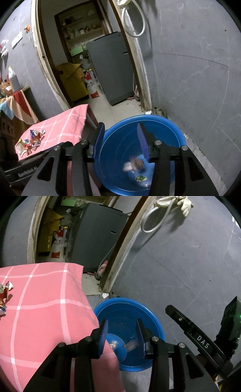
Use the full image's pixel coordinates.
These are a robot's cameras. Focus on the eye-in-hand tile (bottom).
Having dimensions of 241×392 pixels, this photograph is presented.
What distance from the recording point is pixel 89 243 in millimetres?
814

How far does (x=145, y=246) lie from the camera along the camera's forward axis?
675mm

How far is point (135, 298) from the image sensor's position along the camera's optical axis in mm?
832

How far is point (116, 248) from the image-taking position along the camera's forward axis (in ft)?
2.45

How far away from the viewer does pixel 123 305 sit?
0.38m

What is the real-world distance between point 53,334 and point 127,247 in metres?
0.76

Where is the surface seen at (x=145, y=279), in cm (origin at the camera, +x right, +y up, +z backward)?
(19.5, 14.7, -73.0)

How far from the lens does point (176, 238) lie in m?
0.46

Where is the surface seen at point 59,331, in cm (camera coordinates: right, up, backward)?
(-8.9, -4.9, -10.5)

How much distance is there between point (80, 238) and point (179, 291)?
974mm

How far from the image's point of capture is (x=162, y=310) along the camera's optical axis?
625 millimetres

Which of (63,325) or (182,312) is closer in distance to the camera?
(63,325)

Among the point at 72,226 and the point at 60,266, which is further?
the point at 72,226

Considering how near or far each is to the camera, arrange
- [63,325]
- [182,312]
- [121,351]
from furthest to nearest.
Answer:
[182,312] → [121,351] → [63,325]

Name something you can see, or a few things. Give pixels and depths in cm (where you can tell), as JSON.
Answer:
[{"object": "pink checked cloth", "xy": [40, 310]}, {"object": "grey wall", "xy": [188, 263], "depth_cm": 43.9}, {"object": "blue basin", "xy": [152, 315], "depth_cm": 36.6}, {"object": "crumpled white-and-red wrapper", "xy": [113, 343], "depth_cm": 47.4}]

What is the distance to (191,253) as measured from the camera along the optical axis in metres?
0.41

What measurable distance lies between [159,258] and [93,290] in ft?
2.38

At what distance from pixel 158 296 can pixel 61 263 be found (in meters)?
0.63
